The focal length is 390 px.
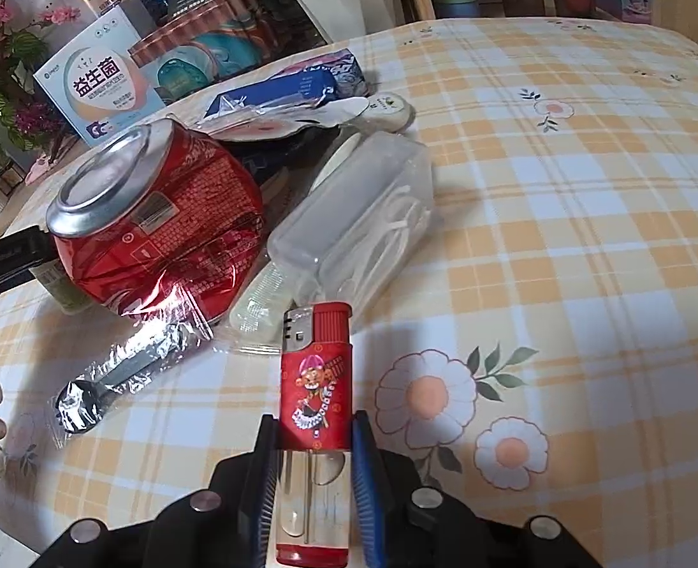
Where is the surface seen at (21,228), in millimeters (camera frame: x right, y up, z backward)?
(-533, 112, -478)

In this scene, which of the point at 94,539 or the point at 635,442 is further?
the point at 635,442

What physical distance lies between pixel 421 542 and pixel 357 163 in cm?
14.6

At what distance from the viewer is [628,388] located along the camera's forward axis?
0.12 metres

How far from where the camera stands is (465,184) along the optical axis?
20.9cm

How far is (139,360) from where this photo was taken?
176 mm

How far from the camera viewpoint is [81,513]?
142 millimetres

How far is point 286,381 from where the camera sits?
0.384 feet

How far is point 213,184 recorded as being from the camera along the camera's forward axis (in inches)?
6.42

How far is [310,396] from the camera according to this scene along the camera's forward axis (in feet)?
0.37

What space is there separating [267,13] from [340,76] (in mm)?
373

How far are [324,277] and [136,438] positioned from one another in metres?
0.12

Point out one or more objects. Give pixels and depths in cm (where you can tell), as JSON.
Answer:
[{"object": "crushed red can", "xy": [160, 221], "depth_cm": 16.0}, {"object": "red lighter", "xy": [316, 406], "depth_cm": 11.1}, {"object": "clear plastic box", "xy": [363, 221]}, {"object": "wrapped black fork", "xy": [122, 373], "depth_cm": 17.7}]

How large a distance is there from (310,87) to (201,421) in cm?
22.6

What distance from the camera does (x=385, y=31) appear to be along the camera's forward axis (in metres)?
0.45

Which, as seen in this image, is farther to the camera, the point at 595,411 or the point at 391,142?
the point at 391,142

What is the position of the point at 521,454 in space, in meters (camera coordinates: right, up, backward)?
(0.061, -0.057, -0.117)

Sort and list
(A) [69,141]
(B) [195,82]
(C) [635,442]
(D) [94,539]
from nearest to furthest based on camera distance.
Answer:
(D) [94,539]
(C) [635,442]
(B) [195,82]
(A) [69,141]
